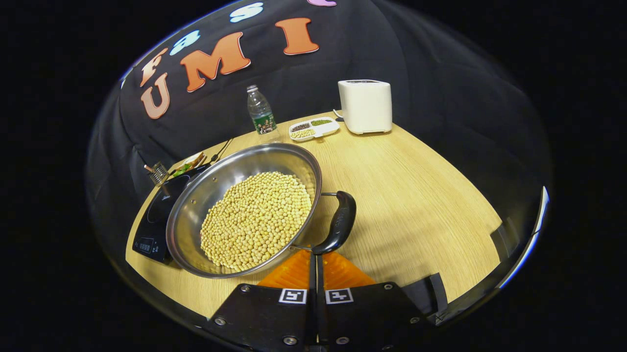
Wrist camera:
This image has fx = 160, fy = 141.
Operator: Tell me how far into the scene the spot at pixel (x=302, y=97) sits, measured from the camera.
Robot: Roughly 61.6 cm.
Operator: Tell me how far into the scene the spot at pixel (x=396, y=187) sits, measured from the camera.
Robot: Roughly 22.4 cm.
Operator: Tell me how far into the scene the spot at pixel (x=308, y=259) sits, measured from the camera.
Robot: Roughly 11.2 cm.
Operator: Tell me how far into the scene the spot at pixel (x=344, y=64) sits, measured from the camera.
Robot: Roughly 51.1 cm.
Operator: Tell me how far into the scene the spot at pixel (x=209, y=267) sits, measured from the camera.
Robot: Roughly 13.8 cm.
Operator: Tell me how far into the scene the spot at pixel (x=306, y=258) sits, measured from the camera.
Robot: Roughly 11.4 cm.
